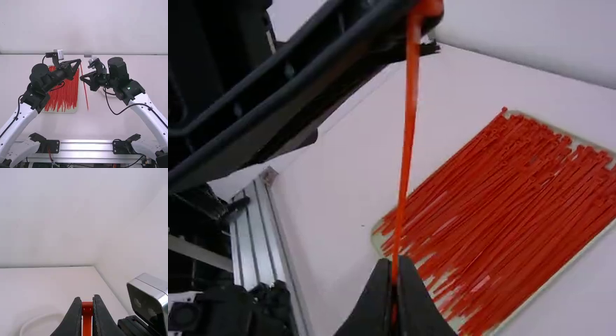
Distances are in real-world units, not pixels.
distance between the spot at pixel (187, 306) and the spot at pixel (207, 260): 875mm
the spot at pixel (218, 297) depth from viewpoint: 346mm
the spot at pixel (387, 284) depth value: 72mm
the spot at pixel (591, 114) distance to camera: 461mm
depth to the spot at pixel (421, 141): 611mm
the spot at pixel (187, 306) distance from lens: 323mm
